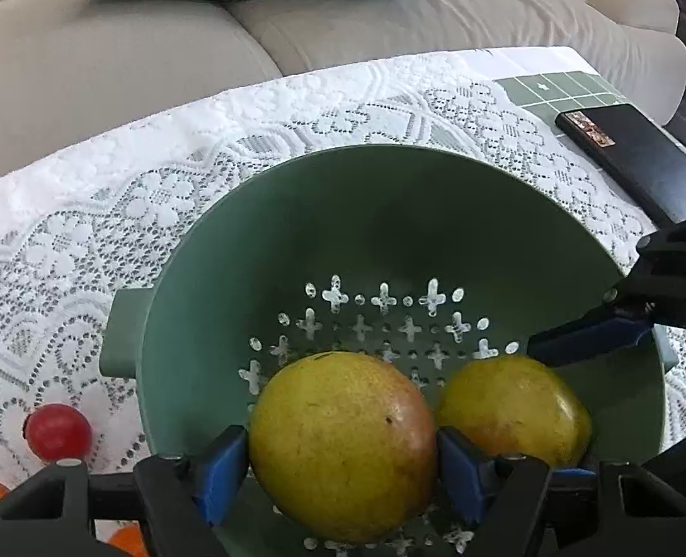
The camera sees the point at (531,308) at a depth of 228 mm.
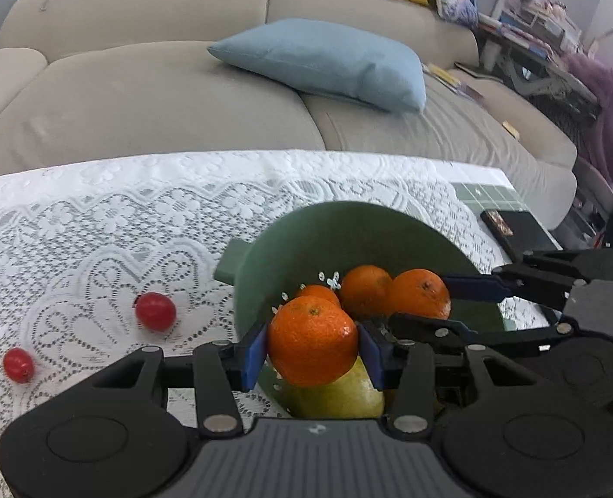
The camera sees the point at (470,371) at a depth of 78 mm.
